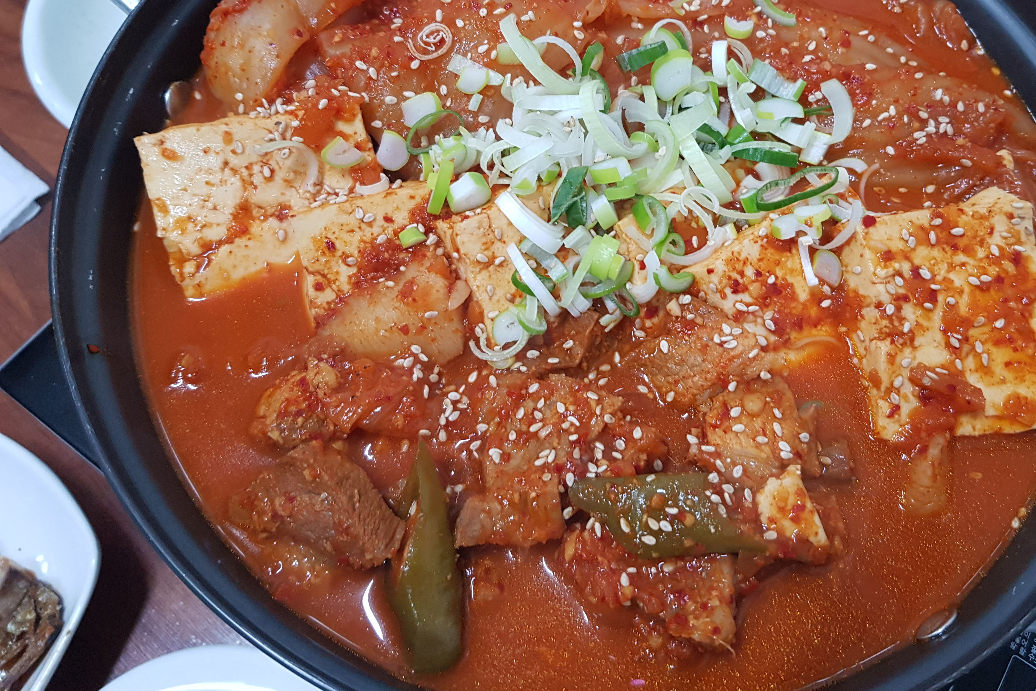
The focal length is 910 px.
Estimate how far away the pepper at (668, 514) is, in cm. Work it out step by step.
Endpoints: (569, 488), (766, 550)
True size: about 4.6 cm
Apparent size = sqrt((766 - 569)^2 + (550 - 488)^2) = 207 px
Distance from the camera = focal length * true size / apparent size = 910 * 4.6 / 207 = 20.2 cm
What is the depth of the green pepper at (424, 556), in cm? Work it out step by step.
Endpoints: (424, 441), (424, 673)
True size: about 5.1 cm
Apparent size = 673 - 441 = 232 px
Distance from the camera = focal length * true size / apparent size = 910 * 5.1 / 232 = 20.0 cm
